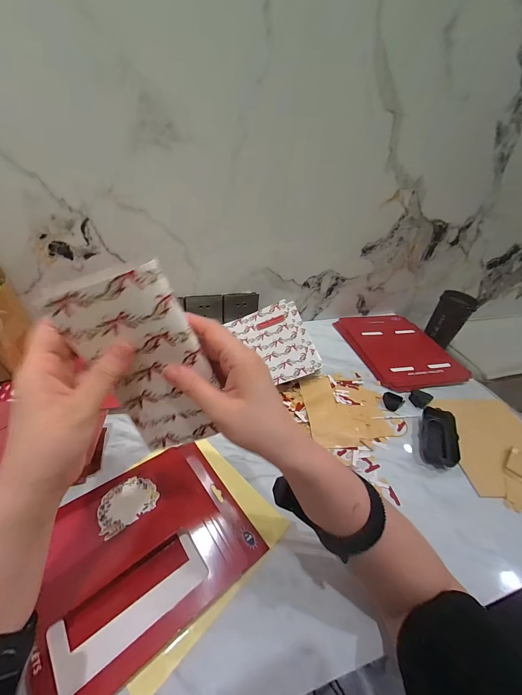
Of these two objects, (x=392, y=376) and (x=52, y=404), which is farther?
(x=392, y=376)

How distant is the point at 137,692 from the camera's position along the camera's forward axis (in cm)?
26.5

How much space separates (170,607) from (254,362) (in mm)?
289

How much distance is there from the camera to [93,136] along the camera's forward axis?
1.502 ft

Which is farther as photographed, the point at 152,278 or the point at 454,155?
the point at 454,155

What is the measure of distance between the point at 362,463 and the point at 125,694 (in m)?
0.37

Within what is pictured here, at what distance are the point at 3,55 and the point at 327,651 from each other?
2.654 feet

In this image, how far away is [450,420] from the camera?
0.52 metres

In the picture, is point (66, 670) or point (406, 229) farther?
point (406, 229)

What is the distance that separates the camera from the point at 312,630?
0.31 metres

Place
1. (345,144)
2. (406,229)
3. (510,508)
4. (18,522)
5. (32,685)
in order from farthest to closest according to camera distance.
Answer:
(406,229), (345,144), (510,508), (32,685), (18,522)

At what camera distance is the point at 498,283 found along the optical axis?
92.0 centimetres

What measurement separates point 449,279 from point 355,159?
0.48 meters

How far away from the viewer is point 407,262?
2.474ft

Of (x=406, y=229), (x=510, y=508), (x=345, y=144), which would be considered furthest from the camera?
(x=406, y=229)

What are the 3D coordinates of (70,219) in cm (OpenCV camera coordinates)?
(-32.2, -21.6, 49.3)

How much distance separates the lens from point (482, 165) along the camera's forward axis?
2.073 ft

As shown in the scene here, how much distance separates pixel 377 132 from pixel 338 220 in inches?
6.43

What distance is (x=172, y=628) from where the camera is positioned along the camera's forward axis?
29.8 cm

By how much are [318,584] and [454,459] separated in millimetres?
286

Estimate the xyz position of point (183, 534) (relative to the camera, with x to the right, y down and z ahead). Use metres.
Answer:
(-0.095, 0.229, 0.357)

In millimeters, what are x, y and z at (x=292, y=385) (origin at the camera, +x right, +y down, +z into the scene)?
(61, 75, 577)

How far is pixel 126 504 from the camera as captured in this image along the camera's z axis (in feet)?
1.20
